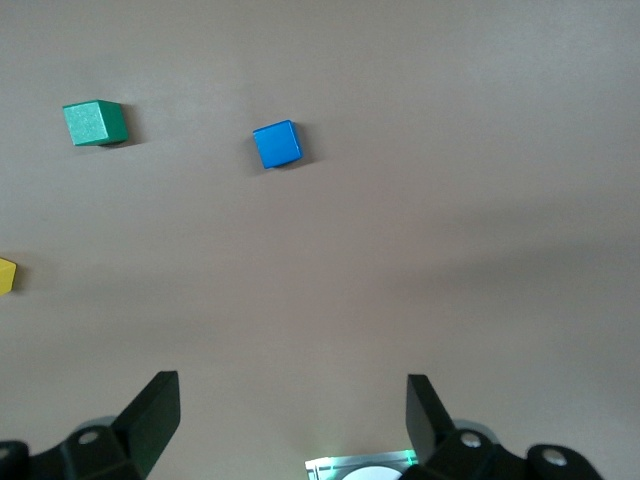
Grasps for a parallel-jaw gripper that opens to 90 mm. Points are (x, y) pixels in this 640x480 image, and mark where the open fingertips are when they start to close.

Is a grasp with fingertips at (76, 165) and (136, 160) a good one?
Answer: No

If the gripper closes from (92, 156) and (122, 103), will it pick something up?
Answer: Yes

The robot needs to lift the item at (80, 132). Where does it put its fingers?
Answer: [[92, 95], [106, 153]]

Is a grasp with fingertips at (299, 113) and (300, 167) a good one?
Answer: Yes

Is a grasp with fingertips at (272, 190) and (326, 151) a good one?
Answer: No

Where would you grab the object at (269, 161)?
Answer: [[254, 152], [307, 136]]

